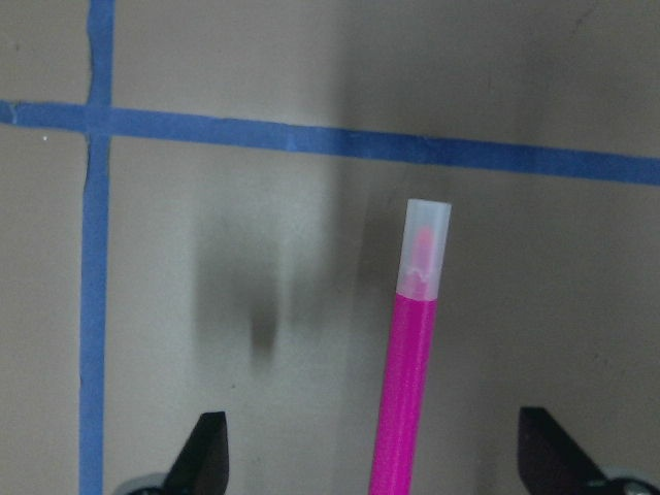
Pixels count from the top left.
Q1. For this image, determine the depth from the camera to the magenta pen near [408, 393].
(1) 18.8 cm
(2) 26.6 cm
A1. 1

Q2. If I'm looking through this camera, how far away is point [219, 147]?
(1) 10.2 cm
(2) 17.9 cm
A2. 2

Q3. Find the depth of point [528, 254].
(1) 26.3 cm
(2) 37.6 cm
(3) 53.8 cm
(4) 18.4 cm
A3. 4

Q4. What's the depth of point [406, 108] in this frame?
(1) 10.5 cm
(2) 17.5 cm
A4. 2

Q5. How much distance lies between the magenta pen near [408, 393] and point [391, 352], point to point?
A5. 1.7 cm

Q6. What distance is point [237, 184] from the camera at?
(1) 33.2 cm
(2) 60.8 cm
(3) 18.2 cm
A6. 3

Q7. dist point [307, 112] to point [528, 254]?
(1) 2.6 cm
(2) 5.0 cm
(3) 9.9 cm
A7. 3

